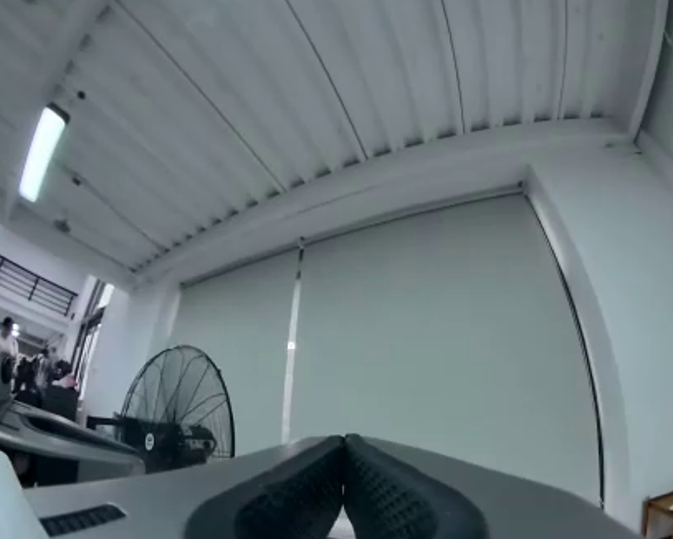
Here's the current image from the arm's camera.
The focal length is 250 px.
Given the point at 184,219 and the point at 372,374, the farther one from the lens is the point at 184,219.
Of the point at 551,189 and the point at 237,354, the camera is farther from the point at 237,354.
The distance from the camera to the point at 313,225 is 2.19 m.
In terms of distance to the camera, between the point at 389,189 and the point at 199,243 the larger belongs to the point at 199,243.
From the point at 184,219 to the point at 551,189 it is 3.22 m.
